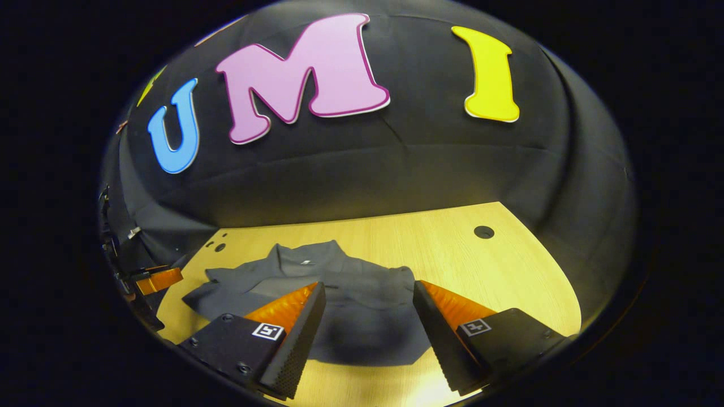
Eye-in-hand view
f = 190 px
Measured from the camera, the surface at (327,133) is 34.2 centimetres away.
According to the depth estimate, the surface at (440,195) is 45.4 centimetres from the camera.
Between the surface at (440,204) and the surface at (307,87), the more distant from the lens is the surface at (440,204).
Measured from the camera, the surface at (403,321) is 21.9 centimetres away.
